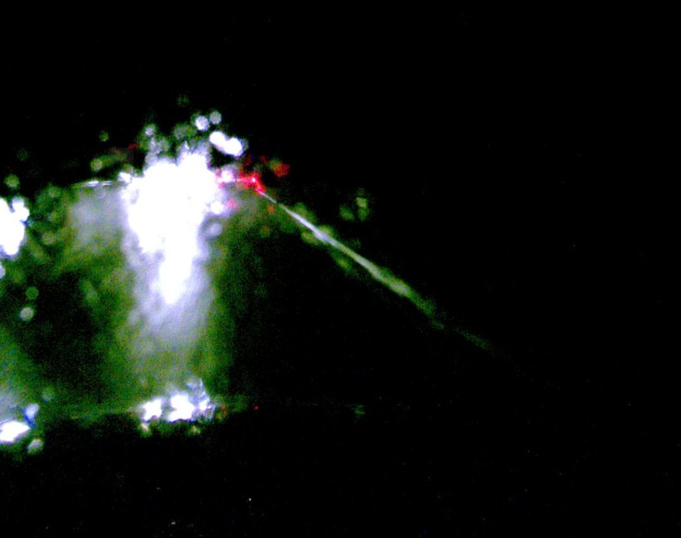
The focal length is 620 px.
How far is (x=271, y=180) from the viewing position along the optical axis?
27.1 m

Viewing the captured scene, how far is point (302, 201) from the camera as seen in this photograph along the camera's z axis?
69.3 ft

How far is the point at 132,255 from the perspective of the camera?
10.3 metres

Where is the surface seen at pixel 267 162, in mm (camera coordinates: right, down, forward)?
(-3109, -4543, 26834)

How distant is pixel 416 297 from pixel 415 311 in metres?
0.43

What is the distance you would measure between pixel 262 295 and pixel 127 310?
62.3 inches

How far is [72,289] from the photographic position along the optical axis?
7.43m

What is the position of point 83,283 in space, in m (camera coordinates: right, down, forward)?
(-3.28, 0.24, 7.68)

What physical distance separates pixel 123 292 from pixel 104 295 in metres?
0.23

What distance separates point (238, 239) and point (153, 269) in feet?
12.1

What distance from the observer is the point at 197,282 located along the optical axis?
7978 millimetres

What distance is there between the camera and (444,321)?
254 inches

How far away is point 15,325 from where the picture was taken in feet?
18.8

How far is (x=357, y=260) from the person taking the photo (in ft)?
33.8

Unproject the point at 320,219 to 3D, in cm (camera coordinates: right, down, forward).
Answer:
(-49, -118, 1568)

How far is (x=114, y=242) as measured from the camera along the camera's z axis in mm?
11967
